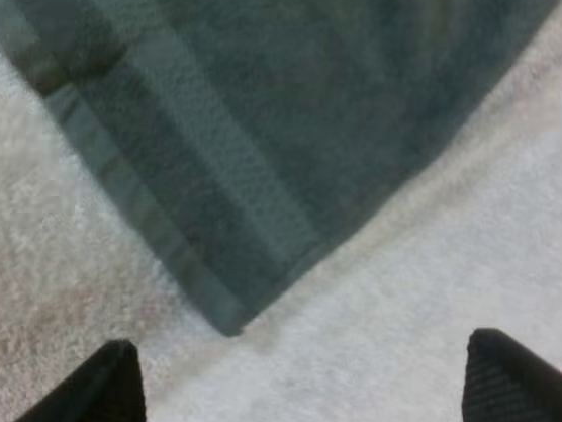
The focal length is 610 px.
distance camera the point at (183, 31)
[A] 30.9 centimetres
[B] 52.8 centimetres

[A] 30.9 centimetres

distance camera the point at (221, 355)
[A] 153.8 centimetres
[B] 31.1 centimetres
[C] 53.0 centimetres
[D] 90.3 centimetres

[B] 31.1 centimetres

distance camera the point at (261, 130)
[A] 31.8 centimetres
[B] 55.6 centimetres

[A] 31.8 centimetres

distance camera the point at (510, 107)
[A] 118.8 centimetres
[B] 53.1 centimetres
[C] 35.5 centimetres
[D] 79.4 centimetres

[C] 35.5 centimetres

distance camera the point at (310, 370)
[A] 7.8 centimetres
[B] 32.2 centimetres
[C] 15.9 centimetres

[B] 32.2 centimetres

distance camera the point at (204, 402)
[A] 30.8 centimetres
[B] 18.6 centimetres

[A] 30.8 centimetres

